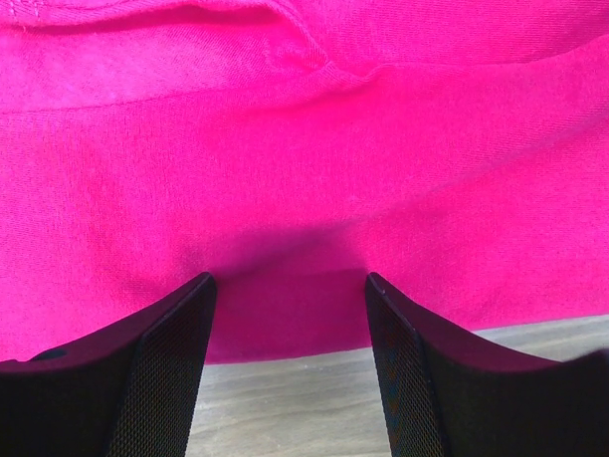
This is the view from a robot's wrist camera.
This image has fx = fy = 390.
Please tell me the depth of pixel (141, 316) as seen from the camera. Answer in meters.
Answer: 0.099 m
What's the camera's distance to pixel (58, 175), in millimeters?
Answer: 142 mm
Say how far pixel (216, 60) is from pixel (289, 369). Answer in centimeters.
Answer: 12.6 cm
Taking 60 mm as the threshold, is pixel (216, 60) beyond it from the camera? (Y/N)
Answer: Y
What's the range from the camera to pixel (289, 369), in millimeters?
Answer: 167 mm
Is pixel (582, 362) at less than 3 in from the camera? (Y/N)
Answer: Y
